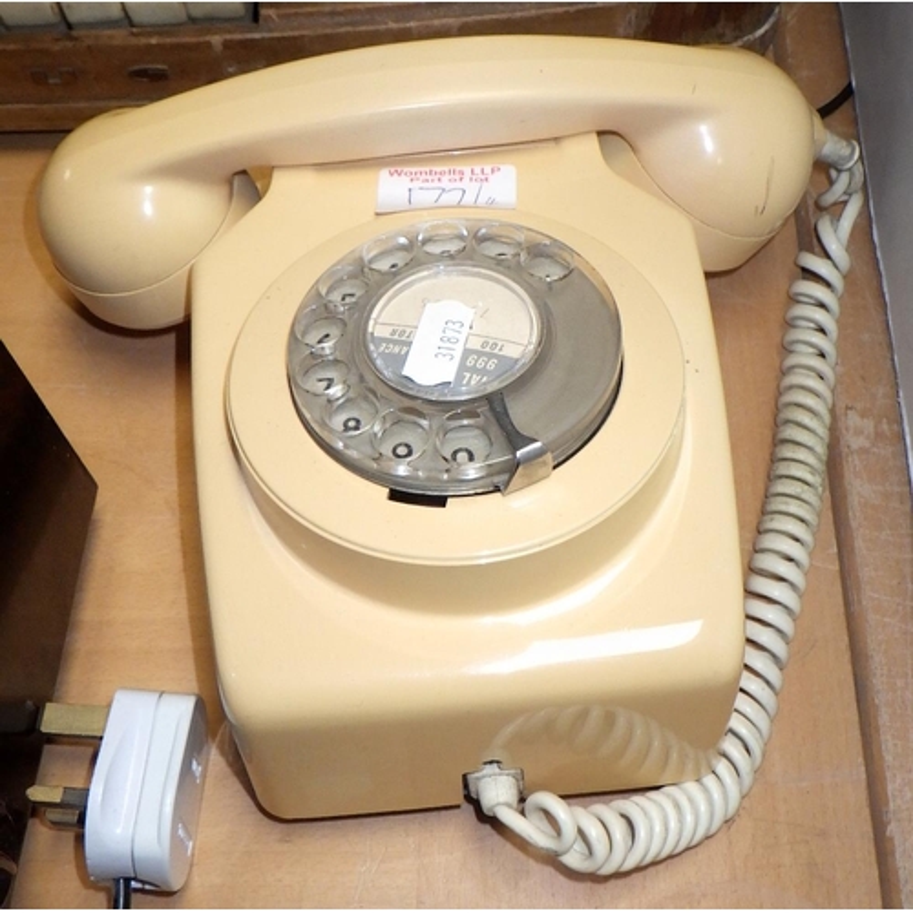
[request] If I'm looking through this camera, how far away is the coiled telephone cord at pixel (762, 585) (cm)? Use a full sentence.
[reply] The distance from the camera to the coiled telephone cord at pixel (762, 585) is 49.8 cm.
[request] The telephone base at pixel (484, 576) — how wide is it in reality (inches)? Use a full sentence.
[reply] The breadth of the telephone base at pixel (484, 576) is about 6.5 in.
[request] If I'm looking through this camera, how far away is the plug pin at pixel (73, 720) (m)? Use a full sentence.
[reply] The plug pin at pixel (73, 720) is at a depth of 0.500 m.
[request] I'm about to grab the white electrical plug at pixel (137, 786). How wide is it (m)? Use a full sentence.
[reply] The white electrical plug at pixel (137, 786) is approximately 0.048 m in width.
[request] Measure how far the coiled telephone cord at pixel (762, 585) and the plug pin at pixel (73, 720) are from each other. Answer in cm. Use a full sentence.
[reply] The plug pin at pixel (73, 720) lies at a distance from the coiled telephone cord at pixel (762, 585) of about 20.6 cm.
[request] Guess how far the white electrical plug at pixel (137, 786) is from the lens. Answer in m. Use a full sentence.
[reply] The camera is separated from the white electrical plug at pixel (137, 786) by 0.471 m.
